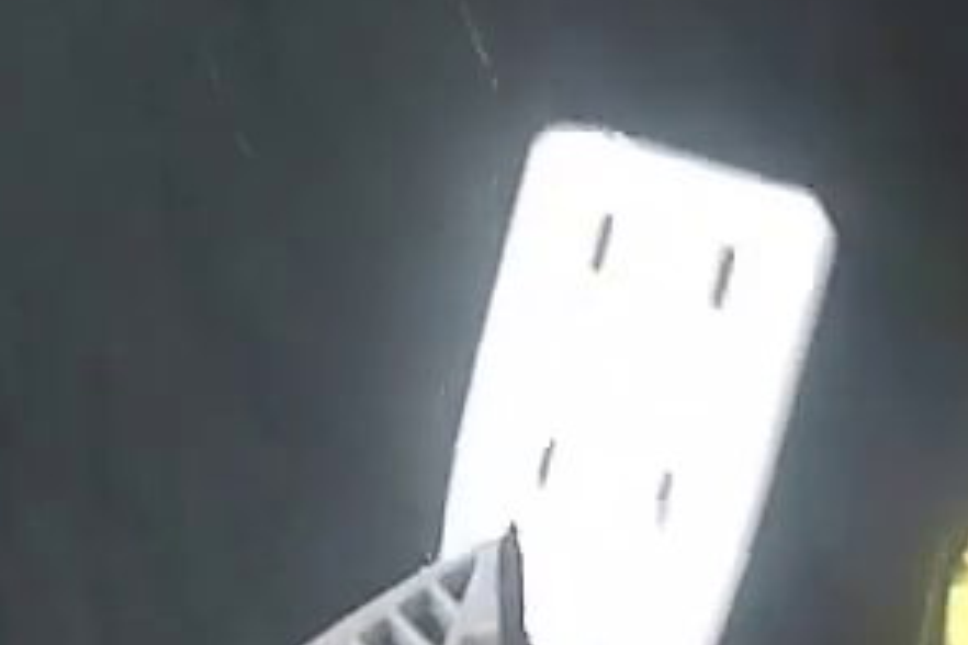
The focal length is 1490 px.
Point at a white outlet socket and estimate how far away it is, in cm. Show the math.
Position in the image: (660, 281)
Edges: (472, 390), (771, 471)
Apparent size = √((771 - 472)² + (471 - 390)²) = 310 px
Physical size ≈ 3.2 cm
Distance from the camera = focal length × physical size / apparent size = 1490 × 3.2 / 310 = 15.4 cm
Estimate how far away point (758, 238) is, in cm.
14.6
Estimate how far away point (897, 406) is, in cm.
14.4
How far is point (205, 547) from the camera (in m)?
0.164
